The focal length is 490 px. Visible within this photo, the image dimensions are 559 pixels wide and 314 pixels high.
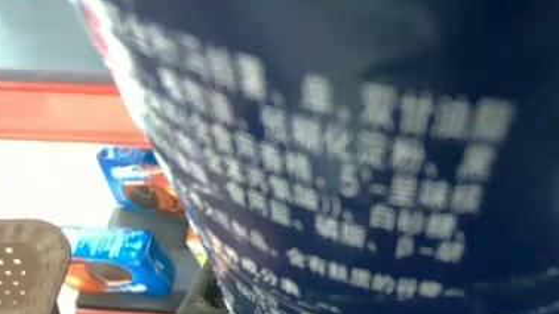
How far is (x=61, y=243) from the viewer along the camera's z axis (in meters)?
0.30

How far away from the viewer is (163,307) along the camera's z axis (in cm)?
63.8

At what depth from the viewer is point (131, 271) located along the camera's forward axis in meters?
0.60

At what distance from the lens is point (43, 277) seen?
28.7 cm

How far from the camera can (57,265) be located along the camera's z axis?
29.0 cm

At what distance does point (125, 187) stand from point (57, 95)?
40.3 centimetres

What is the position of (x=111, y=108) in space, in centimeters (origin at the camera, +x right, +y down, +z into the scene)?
(-9.8, -2.8, 31.0)

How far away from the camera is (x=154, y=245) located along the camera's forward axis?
2.050ft

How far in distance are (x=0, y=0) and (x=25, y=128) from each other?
111 mm

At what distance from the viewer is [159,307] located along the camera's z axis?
63.8 centimetres

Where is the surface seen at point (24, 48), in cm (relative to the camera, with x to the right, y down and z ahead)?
(-16.1, -6.9, 34.2)

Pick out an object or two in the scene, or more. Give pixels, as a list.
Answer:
- blue pack (435,138)

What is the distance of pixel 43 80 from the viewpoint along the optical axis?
319 mm
